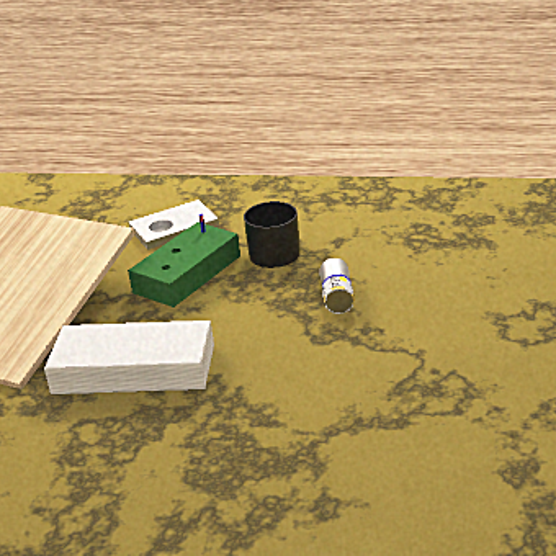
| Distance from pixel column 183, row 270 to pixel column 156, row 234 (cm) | 10.3 centimetres |
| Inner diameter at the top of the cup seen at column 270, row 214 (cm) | 4.7 centimetres |
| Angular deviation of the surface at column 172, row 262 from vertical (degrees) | 88° |
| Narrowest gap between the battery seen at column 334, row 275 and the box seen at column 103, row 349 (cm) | 9.9 centimetres |
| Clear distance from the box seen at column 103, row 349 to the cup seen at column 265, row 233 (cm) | 12.3 centimetres |
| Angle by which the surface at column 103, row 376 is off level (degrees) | 90° |
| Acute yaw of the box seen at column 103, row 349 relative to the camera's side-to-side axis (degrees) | 4° |
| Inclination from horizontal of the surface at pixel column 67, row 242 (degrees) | 13° |
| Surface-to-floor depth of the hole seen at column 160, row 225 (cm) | 0.7 centimetres |
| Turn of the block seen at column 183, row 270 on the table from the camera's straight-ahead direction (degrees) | 39° |
